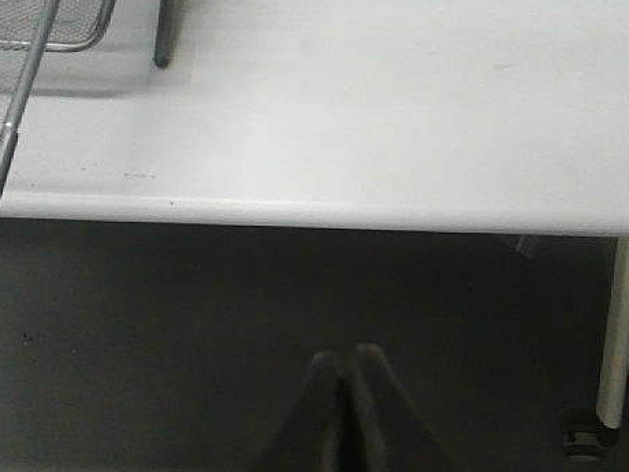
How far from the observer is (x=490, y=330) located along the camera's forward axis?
1149 millimetres

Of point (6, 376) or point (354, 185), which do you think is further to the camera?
point (6, 376)

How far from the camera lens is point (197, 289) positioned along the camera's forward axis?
119.3cm

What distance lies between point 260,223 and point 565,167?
0.672 ft

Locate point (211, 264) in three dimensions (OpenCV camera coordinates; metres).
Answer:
(-0.184, 0.051, 1.211)

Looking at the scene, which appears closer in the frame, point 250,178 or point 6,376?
point 250,178

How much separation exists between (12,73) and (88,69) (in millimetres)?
52

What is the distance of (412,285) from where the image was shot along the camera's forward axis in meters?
1.19

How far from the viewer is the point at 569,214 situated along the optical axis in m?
0.43

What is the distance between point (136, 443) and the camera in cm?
109.1

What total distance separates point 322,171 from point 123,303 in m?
0.83

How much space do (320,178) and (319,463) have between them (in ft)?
1.21

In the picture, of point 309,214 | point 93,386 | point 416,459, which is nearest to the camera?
point 416,459

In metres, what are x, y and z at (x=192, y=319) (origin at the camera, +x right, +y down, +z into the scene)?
(-0.210, 0.143, 1.172)

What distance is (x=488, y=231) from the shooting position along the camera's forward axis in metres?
0.43

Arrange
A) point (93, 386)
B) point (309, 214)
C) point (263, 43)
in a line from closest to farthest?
point (309, 214) < point (263, 43) < point (93, 386)

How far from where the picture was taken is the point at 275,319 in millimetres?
1167

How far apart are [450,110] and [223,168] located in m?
0.16

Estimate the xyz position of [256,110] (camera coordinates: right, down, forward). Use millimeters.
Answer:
(-40, -87, 468)

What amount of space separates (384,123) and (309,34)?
0.10 meters

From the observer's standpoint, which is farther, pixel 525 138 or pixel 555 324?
pixel 555 324

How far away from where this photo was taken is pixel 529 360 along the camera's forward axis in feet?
3.69

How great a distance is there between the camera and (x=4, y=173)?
0.32m
